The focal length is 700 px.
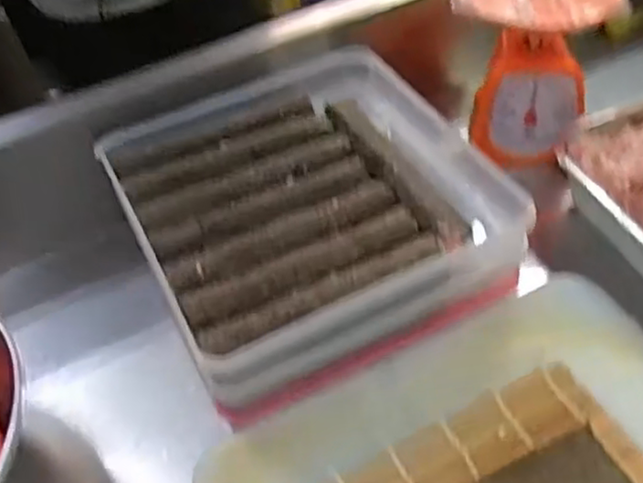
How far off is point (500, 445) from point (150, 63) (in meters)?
1.35

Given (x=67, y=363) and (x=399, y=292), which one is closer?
(x=399, y=292)

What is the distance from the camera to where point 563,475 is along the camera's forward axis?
0.51m

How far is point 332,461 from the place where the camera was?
0.54 meters

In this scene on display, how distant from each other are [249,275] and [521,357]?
0.23m

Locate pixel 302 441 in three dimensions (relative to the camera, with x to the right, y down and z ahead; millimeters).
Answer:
(-15, 156, 545)

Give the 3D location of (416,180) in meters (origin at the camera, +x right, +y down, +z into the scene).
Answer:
(0.084, -0.053, 0.613)

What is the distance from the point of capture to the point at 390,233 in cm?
57.6

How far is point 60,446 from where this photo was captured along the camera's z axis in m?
0.63

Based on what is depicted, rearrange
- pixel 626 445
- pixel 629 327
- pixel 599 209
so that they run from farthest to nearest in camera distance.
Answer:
pixel 599 209 → pixel 629 327 → pixel 626 445

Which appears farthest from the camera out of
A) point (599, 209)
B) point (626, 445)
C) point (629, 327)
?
point (599, 209)

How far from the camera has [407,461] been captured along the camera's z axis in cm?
53.3

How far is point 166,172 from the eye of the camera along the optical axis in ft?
2.08

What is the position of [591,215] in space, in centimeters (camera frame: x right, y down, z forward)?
(26.8, -2.6, 69.1)

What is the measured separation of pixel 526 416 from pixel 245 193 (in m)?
0.30

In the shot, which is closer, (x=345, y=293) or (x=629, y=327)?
(x=345, y=293)

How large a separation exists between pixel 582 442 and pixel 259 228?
0.30 m

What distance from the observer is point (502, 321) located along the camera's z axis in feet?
1.93

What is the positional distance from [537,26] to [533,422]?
37.7 cm

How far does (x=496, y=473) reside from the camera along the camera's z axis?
20.27 inches

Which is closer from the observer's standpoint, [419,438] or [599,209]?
[419,438]

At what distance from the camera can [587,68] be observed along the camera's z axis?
98.7 centimetres

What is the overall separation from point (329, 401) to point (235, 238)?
15.4cm
